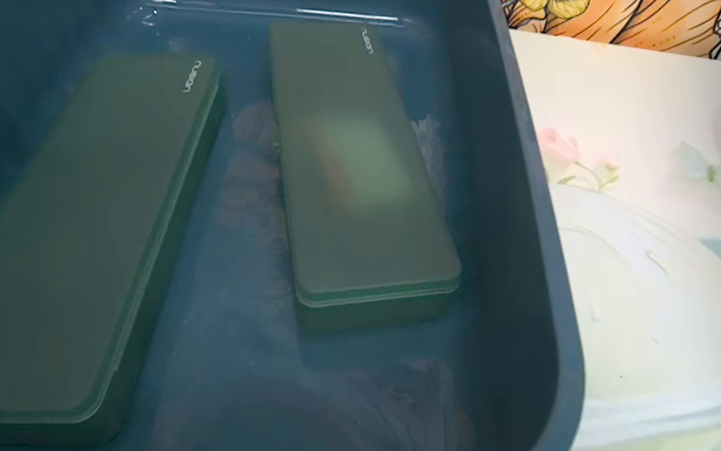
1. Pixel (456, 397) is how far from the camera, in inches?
8.1 inches
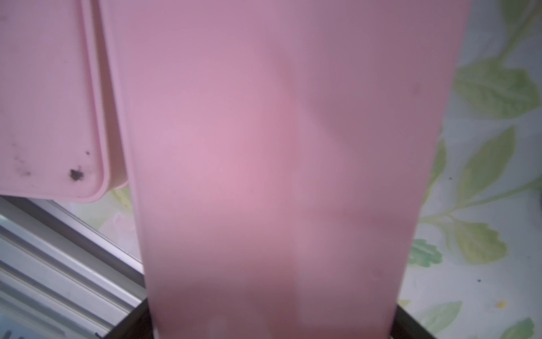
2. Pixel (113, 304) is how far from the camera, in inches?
6.2 inches
